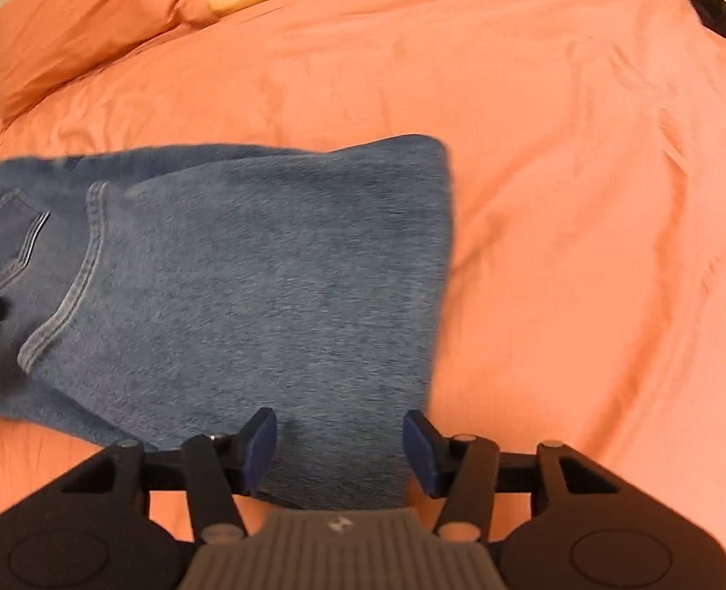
For my depth test, please say which of the surface at 388,174 and the surface at 605,55 is the farther object.

The surface at 605,55.

How far is the surface at 253,105 from where the picture was taken, in inches?

~12.7 inches.

In terms of distance from the camera, by what margin does the surface at 151,111 exceed the surface at 550,493, in inches?

~12.1 inches.

I'd like the distance from the camera to the surface at 434,246. (Unit: inches)

~7.8 inches.

The surface at 605,55 to the surface at 388,174, how far, in inches?

~11.8 inches.

